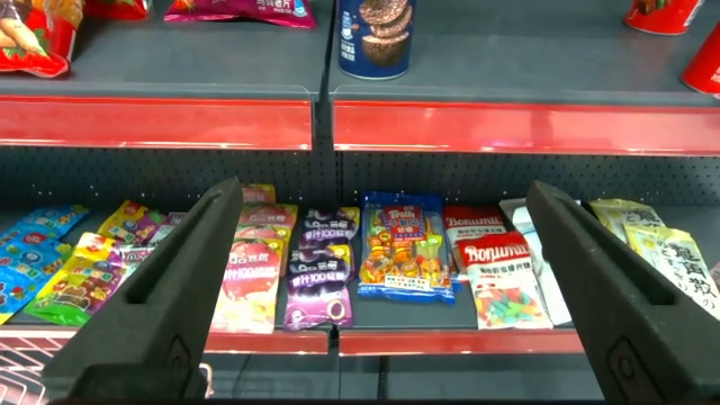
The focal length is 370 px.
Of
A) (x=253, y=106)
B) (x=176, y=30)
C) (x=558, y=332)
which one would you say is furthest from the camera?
(x=558, y=332)

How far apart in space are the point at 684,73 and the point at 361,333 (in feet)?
1.658

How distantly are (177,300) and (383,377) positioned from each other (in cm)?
94.2

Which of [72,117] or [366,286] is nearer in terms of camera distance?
[72,117]

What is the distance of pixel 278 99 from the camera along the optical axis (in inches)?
11.36

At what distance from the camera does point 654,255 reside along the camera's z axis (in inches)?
26.70

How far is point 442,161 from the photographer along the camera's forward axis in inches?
28.12

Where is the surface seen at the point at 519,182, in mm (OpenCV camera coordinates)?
(330, -60, 762)

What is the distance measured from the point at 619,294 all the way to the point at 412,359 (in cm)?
95.0

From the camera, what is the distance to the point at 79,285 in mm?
619

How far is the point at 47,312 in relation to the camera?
593 mm

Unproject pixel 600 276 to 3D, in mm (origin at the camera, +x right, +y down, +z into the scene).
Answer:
(58, 16, 88)

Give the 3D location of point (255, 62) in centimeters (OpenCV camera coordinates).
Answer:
(-9.7, -13.7, 33.4)

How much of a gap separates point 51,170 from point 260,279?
1.596 feet

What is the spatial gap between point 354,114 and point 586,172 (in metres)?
0.654

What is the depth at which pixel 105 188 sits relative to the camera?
0.741m

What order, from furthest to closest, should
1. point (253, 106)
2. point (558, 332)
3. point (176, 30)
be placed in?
point (558, 332)
point (176, 30)
point (253, 106)

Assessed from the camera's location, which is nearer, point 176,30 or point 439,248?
point 176,30

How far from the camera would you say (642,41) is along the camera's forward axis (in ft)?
1.306

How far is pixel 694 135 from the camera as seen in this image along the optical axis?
11.95 inches

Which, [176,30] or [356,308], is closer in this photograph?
[176,30]

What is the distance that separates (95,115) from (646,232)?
89.8cm

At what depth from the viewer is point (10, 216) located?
736 mm
